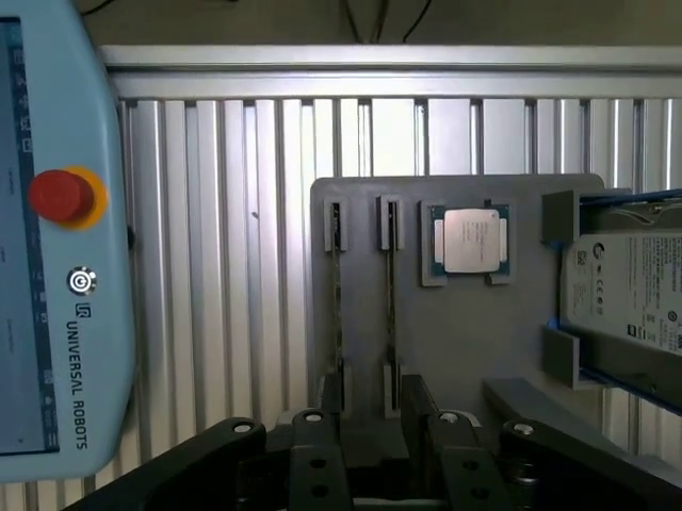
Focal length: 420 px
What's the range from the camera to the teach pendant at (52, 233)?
about 0.247m
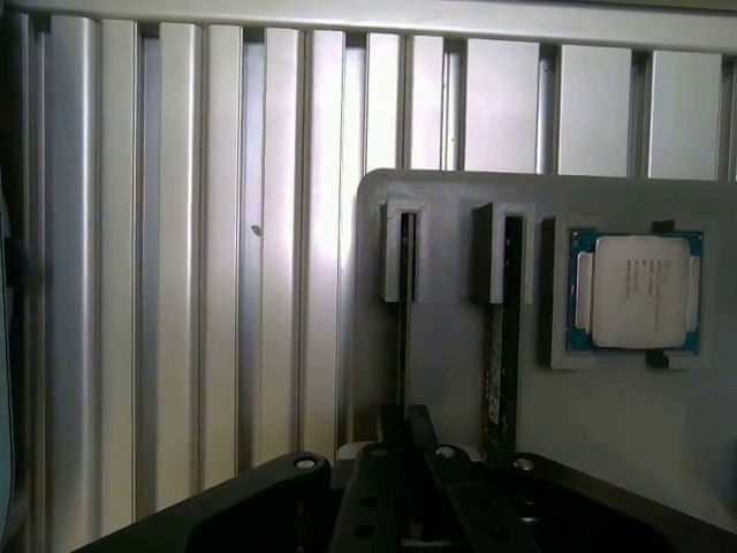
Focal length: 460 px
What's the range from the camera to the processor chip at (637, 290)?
about 0.168m
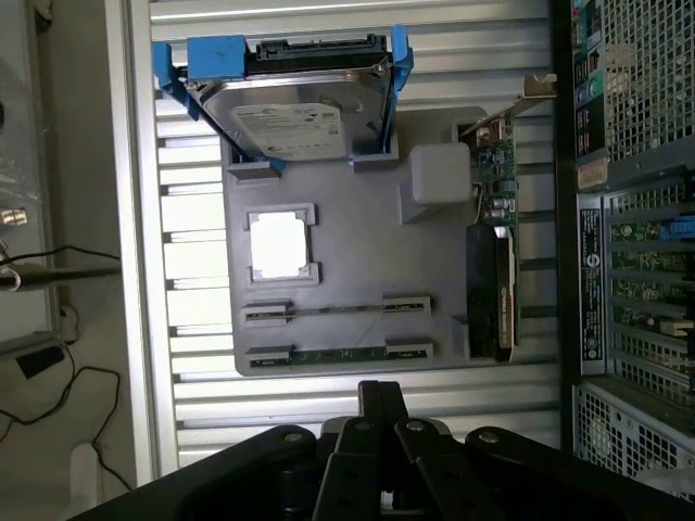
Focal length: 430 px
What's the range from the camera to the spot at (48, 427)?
about 1.276m
